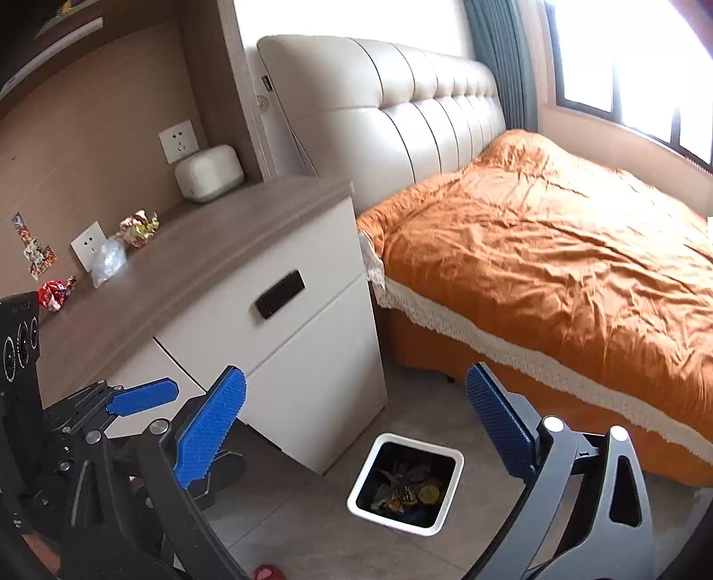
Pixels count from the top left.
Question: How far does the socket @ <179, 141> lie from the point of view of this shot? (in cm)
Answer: 46.7 centimetres

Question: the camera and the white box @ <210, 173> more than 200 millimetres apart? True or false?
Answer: True

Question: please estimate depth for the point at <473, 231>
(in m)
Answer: 0.683 metres

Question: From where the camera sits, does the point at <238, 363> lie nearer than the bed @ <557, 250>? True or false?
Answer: True

